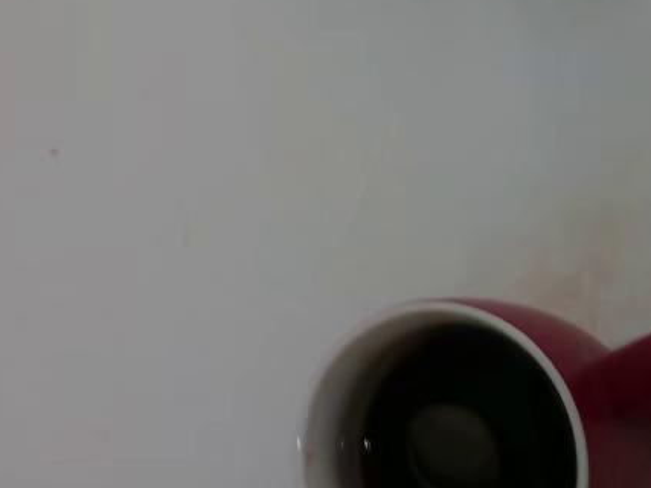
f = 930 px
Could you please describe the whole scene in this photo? The photo looks down on a pale, whitish surface that is mostly bare, with a few faint marks on it. A mug with a red outside and a whitish inside sits at the lower right, partly cut off by the edge of the photo. There is dark liquid inside it.
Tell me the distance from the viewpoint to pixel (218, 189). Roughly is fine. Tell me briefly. Around 0.41 metres.
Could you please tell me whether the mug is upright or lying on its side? The mug is upright, with its open top facing the camera.
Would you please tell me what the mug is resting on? The mug is resting on a pale, whitish surface.
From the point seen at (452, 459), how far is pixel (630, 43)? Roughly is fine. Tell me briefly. About 0.16 metres apart.
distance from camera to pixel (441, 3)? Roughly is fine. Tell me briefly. About 0.37 metres from the camera.
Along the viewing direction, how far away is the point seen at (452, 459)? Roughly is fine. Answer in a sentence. That's 0.31 metres.
